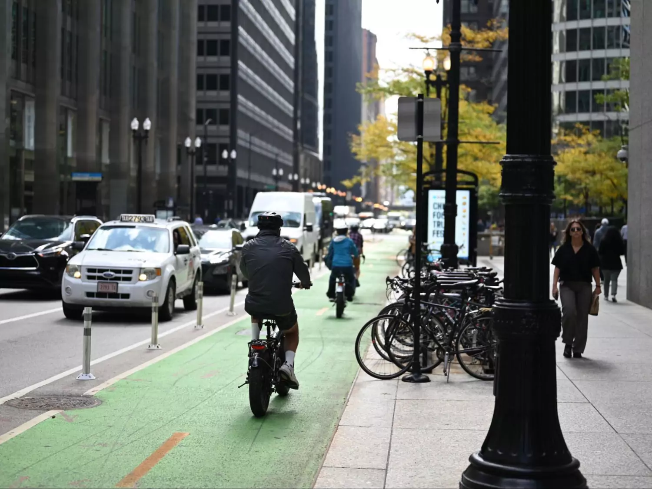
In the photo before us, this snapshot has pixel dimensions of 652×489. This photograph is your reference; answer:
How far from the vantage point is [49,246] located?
920 inches

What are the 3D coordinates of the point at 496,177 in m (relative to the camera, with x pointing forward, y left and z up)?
(48.28, -7.93, 3.11)

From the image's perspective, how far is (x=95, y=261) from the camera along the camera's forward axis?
18797 millimetres

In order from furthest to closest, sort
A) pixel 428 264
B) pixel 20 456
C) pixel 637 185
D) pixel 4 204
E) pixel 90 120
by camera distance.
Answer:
1. pixel 90 120
2. pixel 4 204
3. pixel 637 185
4. pixel 428 264
5. pixel 20 456

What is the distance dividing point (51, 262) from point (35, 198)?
97.4 ft

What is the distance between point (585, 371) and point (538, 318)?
22.0ft

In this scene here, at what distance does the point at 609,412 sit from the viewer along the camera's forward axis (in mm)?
9734

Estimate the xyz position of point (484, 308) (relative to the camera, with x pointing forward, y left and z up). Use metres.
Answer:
(12.07, -1.84, -0.75)

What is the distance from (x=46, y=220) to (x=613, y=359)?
1578 cm

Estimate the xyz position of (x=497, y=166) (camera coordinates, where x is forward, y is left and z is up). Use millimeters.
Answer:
(48219, -7956, 3629)

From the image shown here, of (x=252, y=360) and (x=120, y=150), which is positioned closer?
(x=252, y=360)

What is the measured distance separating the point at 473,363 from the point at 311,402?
7.96 ft

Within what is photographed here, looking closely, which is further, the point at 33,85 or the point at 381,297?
the point at 33,85

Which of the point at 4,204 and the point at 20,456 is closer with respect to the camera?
the point at 20,456

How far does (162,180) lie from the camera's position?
75250 mm

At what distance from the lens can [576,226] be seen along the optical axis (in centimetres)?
1436

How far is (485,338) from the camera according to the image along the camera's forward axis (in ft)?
39.8

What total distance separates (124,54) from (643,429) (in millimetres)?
57583

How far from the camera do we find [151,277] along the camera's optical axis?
18.8 metres

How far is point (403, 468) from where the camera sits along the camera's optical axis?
7414 mm

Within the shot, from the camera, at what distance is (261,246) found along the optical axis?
10016mm

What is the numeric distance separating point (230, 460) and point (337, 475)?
40.8 inches

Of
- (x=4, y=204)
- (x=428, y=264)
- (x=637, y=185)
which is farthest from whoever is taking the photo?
(x=4, y=204)
